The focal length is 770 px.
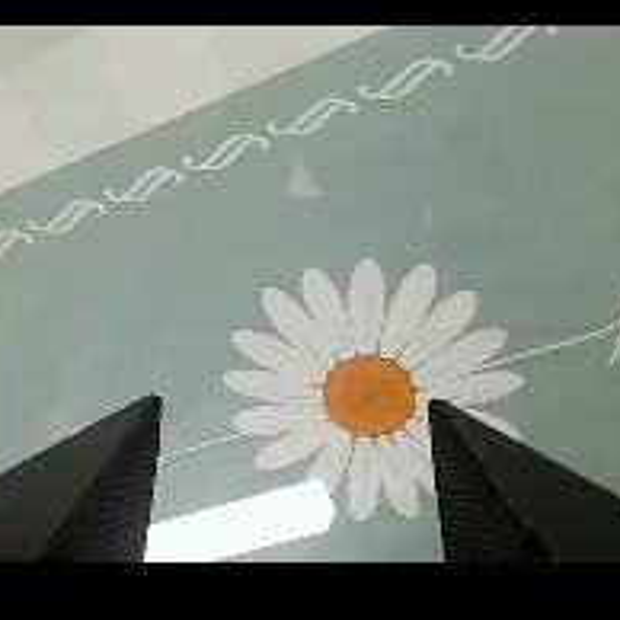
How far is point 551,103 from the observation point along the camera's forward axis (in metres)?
0.265

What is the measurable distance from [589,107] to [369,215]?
0.085m

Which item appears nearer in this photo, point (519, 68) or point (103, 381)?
point (519, 68)

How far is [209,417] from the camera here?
0.330 m

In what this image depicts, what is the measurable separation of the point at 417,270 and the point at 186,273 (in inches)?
3.57

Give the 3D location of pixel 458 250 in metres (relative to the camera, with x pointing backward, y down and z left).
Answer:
(-0.289, -0.022, -0.056)

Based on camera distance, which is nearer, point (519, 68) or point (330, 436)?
point (519, 68)

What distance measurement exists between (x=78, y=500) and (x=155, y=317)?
23.7 cm

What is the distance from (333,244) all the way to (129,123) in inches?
3.50

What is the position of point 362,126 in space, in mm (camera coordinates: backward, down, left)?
(-275, -66, -19)

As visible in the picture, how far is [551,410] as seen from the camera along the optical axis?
1.014 feet

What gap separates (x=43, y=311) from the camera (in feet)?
1.052

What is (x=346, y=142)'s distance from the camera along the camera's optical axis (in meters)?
0.278

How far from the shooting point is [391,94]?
270 mm

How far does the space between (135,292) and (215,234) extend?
0.043 meters

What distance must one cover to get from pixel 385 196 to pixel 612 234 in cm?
8.3

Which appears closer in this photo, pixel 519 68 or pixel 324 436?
pixel 519 68

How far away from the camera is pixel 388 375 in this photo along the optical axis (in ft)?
1.022

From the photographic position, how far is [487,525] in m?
0.092

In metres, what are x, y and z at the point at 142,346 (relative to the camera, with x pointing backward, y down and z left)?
(-0.321, 0.015, 0.070)

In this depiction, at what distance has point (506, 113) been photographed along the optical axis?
268 millimetres
